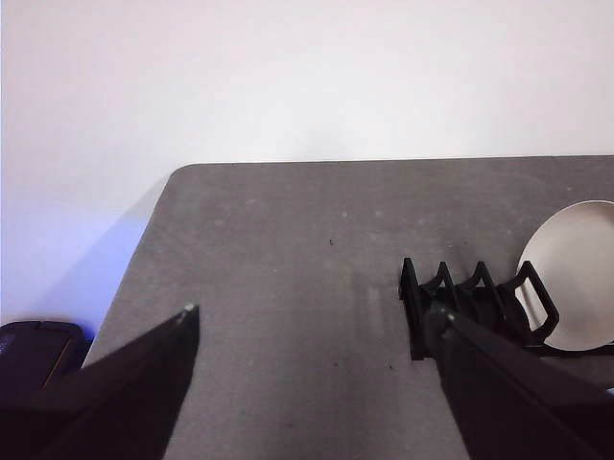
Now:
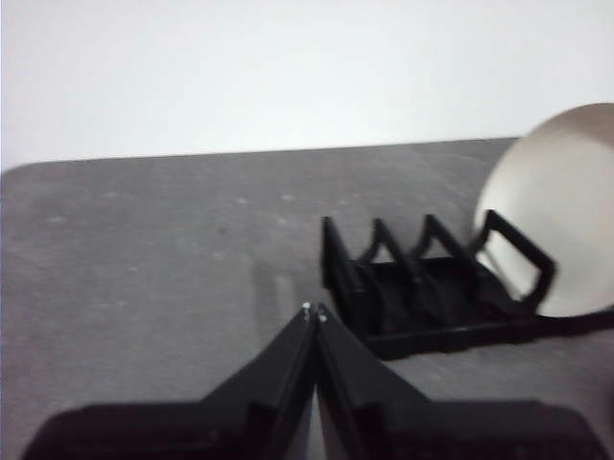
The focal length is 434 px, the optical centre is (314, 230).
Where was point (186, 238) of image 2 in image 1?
[306, 247]
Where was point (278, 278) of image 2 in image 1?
[369, 289]
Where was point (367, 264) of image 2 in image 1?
[433, 289]
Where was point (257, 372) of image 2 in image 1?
on the gripper
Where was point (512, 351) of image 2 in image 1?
hidden
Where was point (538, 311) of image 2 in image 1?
[545, 341]
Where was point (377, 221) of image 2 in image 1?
[441, 264]
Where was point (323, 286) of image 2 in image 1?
[400, 298]
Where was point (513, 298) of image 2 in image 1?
[531, 328]
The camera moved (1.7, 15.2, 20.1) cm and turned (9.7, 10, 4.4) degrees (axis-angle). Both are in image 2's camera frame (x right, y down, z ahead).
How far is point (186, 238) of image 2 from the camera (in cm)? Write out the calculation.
In image 1: (306, 247)
Lens distortion: small
With the camera's turn undone = (306, 247) rotated by (-9.7, -10, -4.4) degrees = (232, 327)
Parallax in y = 327 - 238 = 89 px
Pixels from centre = 327 - 230 = 97 px
Depth = (focal length * move down - pixels from centre * move ahead) / parallax = (434 * 15.2 - 97 * 20.1) / 89 = (6596.8 - 1949.7) / 89 = 4647.1 / 89 = 52.2 cm
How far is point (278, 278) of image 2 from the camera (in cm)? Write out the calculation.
In image 1: (369, 289)
Lens distortion: small
With the camera's turn undone = (369, 289) rotated by (-9.7, -10, -4.4) degrees = (301, 364)
Parallax in y = 364 - 278 = 86 px
Pixels from centre = 364 - 230 = 134 px
Depth = (focal length * move down - pixels from centre * move ahead) / parallax = (434 * 15.2 - 134 * 20.1) / 86 = (6596.8 - 2693.4) / 86 = 3903.4 / 86 = 45.4 cm
